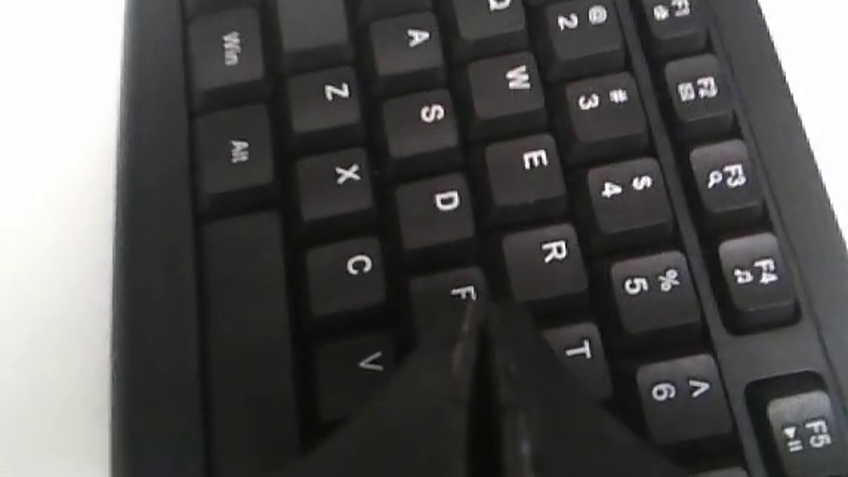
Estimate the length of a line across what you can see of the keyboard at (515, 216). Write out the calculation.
Real size ≈ 14.4 cm
Edge pixels: (117, 216), (832, 216)
Apparent size = 832 − 117 = 715 px
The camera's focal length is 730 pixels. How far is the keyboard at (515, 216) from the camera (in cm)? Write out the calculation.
Distance from the camera = focal length × real size / apparent size = 730 × 14.4 / 715 = 14.7 cm
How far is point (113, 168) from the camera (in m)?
0.170
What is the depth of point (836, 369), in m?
0.133
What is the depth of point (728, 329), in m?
0.135
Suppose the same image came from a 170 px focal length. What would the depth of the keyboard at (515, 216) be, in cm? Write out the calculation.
Distance from the camera = focal length × real size / apparent size = 170 × 14.4 / 715 = 3.4 cm
